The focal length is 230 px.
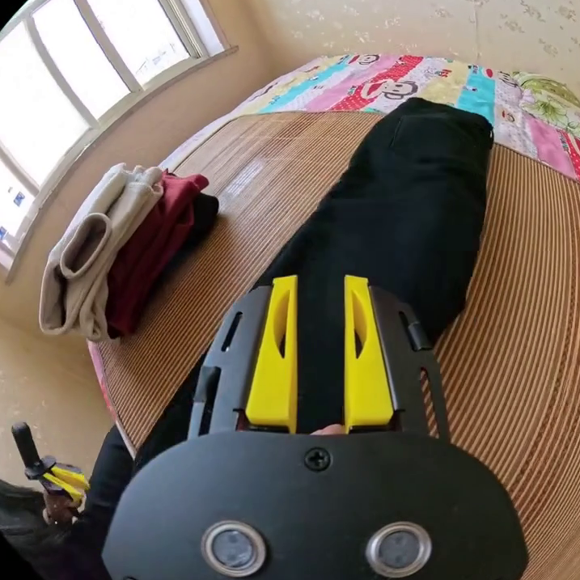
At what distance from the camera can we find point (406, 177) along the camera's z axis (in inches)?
9.42

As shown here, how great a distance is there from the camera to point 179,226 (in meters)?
0.303

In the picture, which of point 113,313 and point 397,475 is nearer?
point 397,475

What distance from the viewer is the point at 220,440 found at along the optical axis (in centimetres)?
5.0

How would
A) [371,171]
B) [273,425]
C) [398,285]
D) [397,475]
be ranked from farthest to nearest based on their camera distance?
[371,171], [398,285], [273,425], [397,475]

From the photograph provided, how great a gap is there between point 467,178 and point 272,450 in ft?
1.069

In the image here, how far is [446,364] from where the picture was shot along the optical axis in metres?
0.162

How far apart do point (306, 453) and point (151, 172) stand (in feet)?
1.202

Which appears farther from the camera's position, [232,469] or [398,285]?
[398,285]

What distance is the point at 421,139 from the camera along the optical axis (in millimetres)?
248

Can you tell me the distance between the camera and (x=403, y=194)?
0.231 meters

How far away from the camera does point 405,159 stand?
0.249m

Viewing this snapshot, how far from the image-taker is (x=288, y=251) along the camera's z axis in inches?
10.34

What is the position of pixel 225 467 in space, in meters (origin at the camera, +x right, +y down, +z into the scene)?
(-0.017, 0.043, 0.044)

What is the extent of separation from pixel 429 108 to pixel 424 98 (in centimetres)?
16.0

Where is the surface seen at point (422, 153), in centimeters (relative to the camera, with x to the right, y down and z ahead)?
(17.5, -18.6, 23.8)

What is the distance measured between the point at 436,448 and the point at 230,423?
57 mm

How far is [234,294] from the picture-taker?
0.286m

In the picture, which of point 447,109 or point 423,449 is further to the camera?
point 447,109

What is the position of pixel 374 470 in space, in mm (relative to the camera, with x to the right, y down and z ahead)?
(18, 42, 40)

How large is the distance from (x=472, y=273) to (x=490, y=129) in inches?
12.19

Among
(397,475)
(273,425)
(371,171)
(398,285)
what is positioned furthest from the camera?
(371,171)

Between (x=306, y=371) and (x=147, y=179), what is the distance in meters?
0.321
